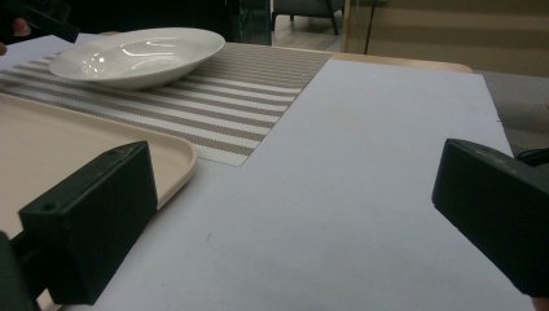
From where this photo was taken, how far away is pixel (241, 47)? Answer in cm. A rough figure will do. 48 cm.
Compute the depth difference, pixel (505, 53) minus pixel (400, 241). Answer in cm. A rough figure will do. 108 cm.
the camera and pixel (413, 292) less than 23 cm apart? Yes.
